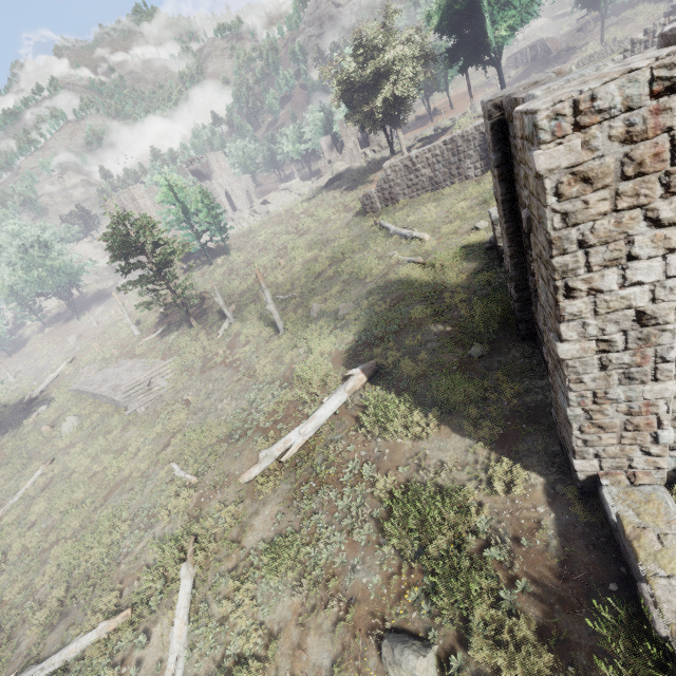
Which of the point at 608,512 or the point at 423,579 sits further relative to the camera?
the point at 423,579

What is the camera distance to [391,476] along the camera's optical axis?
8.49 meters

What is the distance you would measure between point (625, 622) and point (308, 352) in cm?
1154

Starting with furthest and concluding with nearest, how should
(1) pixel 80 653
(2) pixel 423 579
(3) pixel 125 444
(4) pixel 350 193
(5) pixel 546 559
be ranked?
(4) pixel 350 193 > (3) pixel 125 444 > (1) pixel 80 653 > (2) pixel 423 579 > (5) pixel 546 559

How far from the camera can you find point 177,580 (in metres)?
8.92

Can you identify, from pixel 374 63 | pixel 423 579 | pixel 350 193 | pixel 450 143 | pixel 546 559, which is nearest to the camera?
pixel 546 559

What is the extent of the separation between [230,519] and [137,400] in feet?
47.8

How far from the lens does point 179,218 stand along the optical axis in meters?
36.3

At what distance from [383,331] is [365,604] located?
849 centimetres

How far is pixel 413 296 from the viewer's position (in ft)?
46.2

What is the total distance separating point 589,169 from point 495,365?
22.7ft

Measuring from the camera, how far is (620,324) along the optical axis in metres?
4.51

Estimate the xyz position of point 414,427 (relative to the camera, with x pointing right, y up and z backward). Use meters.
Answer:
(2.11, -2.46, -9.30)

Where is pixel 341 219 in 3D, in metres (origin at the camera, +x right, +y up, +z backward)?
(0.31, 10.04, -28.55)

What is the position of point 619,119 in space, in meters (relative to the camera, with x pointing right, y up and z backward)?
(2.82, 2.18, -3.38)

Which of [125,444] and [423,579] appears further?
[125,444]

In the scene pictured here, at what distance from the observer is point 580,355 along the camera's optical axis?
4875 millimetres

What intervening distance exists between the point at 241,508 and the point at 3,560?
500 inches

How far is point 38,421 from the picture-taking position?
2698 centimetres

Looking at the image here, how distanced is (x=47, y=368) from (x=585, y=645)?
5093cm

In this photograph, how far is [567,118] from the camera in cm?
347

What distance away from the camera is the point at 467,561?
637 cm
